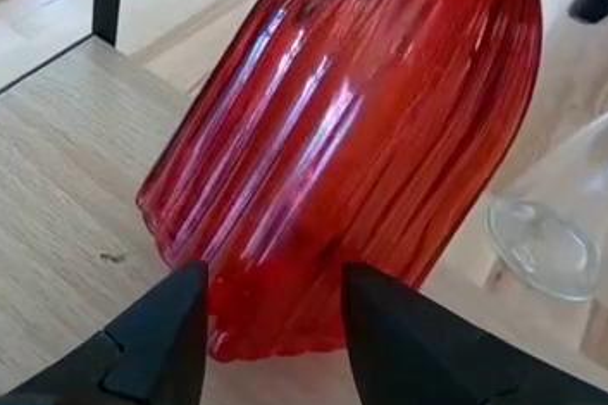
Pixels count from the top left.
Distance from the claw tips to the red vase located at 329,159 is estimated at 2.7 cm.
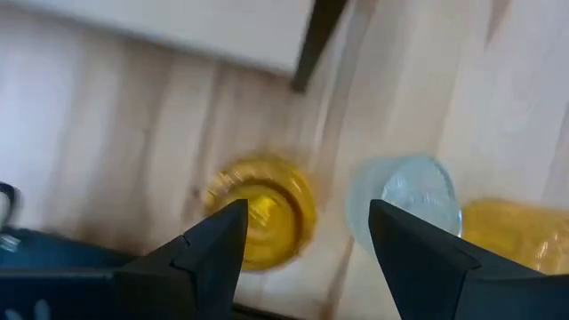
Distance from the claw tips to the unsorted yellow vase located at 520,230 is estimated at 14.6 cm.
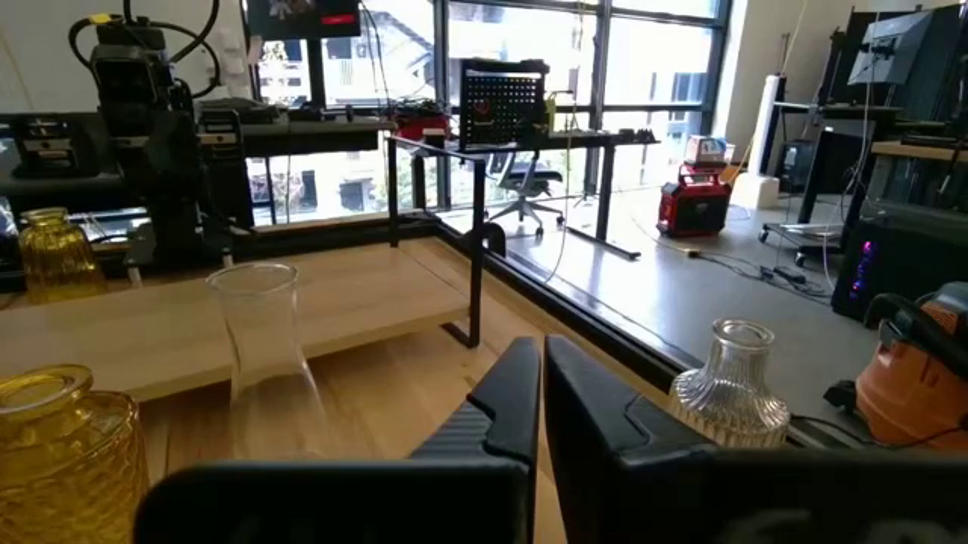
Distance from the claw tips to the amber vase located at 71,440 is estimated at 25.2 cm.
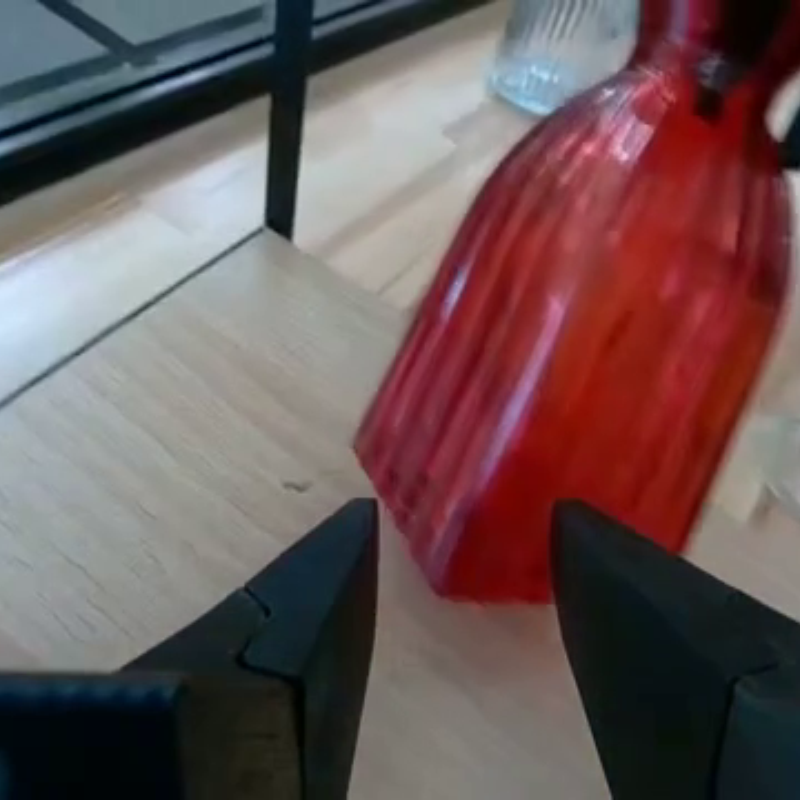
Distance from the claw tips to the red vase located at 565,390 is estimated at 2.7 cm.
